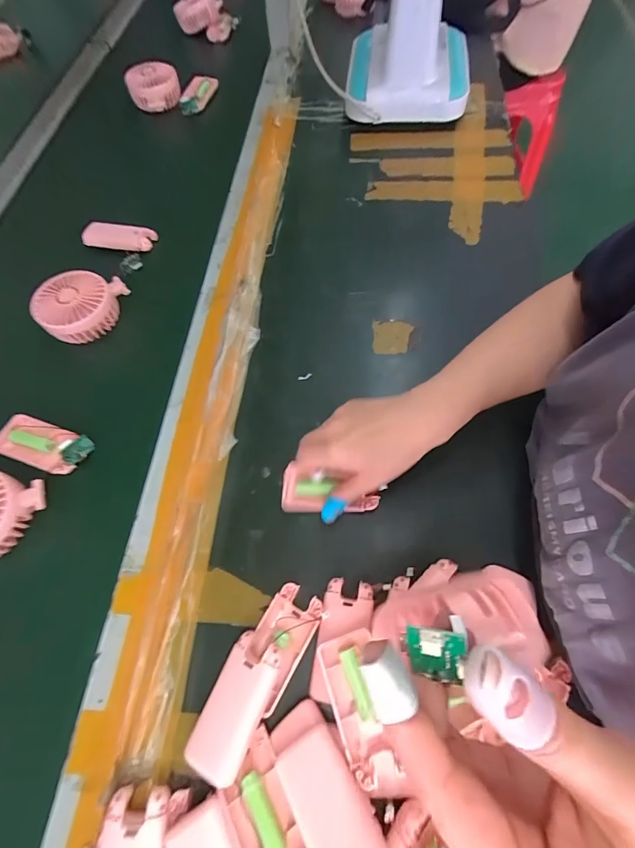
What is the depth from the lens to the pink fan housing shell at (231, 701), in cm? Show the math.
Edge pixels: (272, 644), (208, 783)
True size parallel to the image plane ~ 12.2 cm
Size in the image = sqrt((272 - 208)**2 + (783 - 644)**2) = 153 px
Focal length ~ 380 px
Depth = focal length * true size / size in the image = 380 * 12.2 / 153 = 30.3 cm
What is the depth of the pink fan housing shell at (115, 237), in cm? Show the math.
Edge pixels: (82, 232), (157, 241)
True size parallel to the image plane ~ 10.7 cm
Size in the image = sqrt((157 - 82)**2 + (241 - 232)**2) = 76 px
Depth = focal length * true size / size in the image = 380 * 10.7 / 76 = 53.5 cm
